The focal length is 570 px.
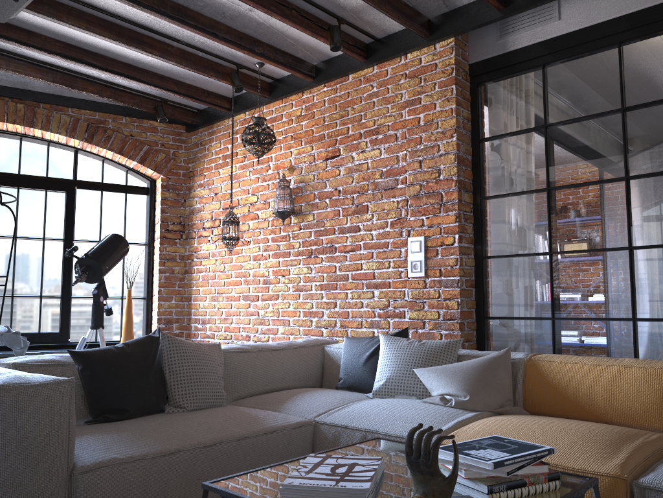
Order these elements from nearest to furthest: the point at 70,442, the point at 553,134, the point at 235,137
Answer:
the point at 70,442 → the point at 553,134 → the point at 235,137

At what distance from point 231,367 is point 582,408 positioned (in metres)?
1.79

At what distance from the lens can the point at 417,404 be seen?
269 centimetres

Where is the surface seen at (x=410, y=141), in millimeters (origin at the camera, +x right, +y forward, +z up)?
(523, 3787, 736)

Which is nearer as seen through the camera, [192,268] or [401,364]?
[401,364]

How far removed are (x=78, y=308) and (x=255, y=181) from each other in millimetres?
38700

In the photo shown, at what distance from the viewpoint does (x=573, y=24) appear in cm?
329

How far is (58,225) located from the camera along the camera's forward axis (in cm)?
3945

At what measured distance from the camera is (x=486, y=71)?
3640 millimetres

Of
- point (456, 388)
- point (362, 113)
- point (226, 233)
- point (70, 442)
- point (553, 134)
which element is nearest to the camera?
point (70, 442)

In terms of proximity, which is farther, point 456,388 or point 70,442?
point 456,388

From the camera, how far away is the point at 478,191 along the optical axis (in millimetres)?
3638

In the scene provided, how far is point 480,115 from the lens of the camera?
368cm

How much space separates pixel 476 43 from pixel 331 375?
232cm

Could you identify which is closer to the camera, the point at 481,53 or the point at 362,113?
the point at 481,53

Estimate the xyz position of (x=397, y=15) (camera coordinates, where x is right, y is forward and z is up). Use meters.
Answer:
(0.40, 3.43, 1.42)

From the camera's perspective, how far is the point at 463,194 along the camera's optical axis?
358cm

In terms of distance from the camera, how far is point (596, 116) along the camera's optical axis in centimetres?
319

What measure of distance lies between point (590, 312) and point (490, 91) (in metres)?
1.50

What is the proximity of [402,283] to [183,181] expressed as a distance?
9.01 feet

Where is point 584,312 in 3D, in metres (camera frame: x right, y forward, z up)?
(1.39, 3.16, -0.33)

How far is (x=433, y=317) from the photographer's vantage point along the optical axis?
141 inches

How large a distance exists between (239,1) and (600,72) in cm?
214
